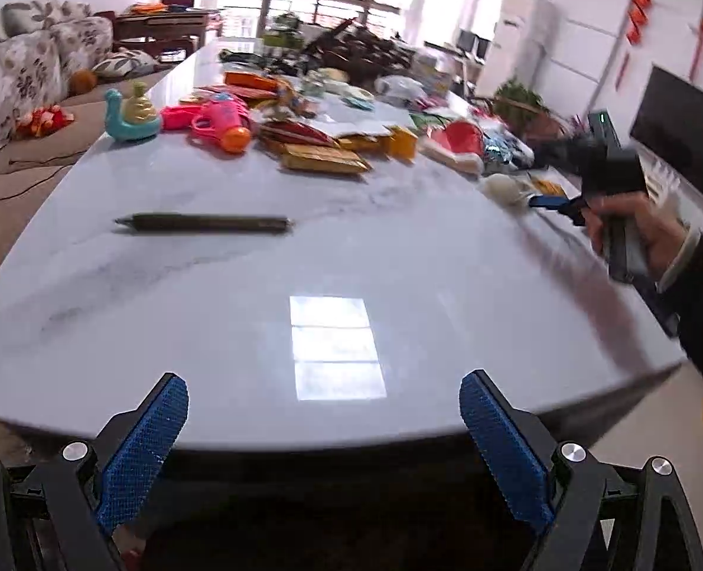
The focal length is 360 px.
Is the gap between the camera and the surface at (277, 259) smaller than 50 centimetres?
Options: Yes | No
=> Yes
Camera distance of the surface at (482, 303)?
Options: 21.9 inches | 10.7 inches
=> 10.7 inches
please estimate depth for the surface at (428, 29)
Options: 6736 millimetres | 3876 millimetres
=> 3876 millimetres
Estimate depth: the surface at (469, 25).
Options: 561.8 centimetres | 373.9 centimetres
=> 373.9 centimetres
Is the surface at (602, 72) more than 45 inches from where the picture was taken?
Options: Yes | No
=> Yes
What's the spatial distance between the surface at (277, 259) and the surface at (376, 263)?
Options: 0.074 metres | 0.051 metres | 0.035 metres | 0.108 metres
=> 0.074 metres
